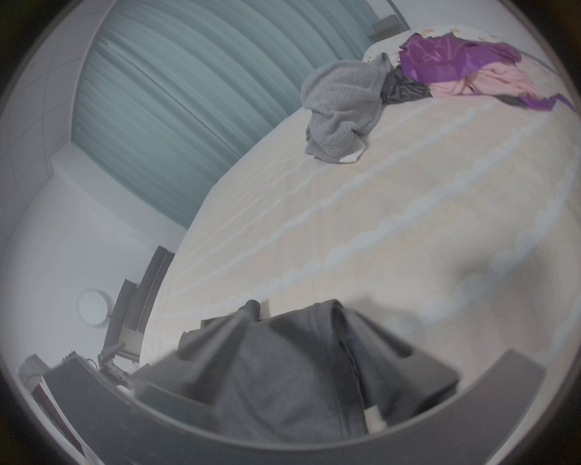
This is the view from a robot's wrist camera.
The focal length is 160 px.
* **the surface at (294, 273) camera distance:** 16.6 cm
* **camera depth of the surface at (157, 226):** 189.9 cm
* **lens-to-surface at (224, 269) distance:** 27.8 cm
* **depth at the surface at (378, 103):** 21.5 cm
* **distance camera to the surface at (256, 95):** 99.0 cm
* **the surface at (339, 231) depth (from camera):** 15.6 cm
